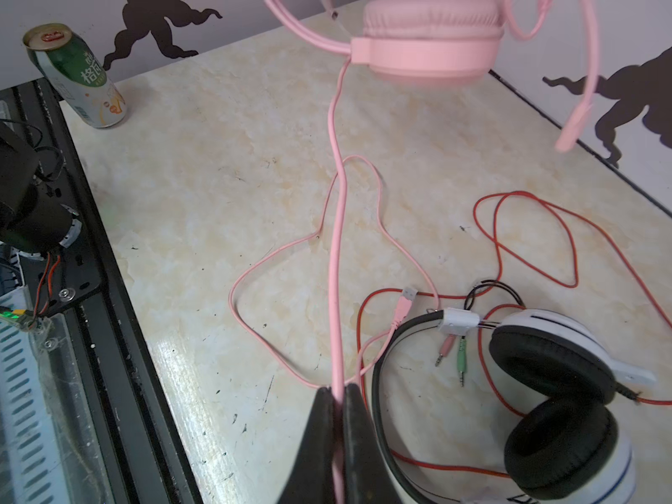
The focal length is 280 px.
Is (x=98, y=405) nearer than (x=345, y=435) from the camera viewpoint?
No

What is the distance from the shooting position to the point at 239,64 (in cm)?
51.6

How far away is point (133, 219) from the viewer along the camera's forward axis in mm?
381

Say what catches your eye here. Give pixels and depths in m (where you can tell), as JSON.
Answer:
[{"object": "green can", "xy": [77, 79], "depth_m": 0.368}, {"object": "pink cable", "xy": [336, 262]}, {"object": "white-and-black headphones", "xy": [557, 392], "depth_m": 0.290}]

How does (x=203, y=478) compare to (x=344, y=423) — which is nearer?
(x=344, y=423)

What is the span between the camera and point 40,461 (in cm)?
27.5

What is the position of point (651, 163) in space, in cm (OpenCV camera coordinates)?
(51.5, -13.6, 45.2)

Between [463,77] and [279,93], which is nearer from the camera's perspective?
[463,77]

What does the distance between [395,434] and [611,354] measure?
0.28 meters

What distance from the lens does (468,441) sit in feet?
0.99

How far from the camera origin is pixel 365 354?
33.0 centimetres

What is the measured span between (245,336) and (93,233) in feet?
0.80

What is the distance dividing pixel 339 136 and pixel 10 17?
51.6 centimetres

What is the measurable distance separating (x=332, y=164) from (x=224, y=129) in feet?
0.61

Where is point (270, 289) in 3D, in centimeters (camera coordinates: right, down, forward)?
(-8.2, 4.2, 35.4)

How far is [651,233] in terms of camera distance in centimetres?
41.6

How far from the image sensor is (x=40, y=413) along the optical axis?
28.8cm

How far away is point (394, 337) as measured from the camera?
0.30m
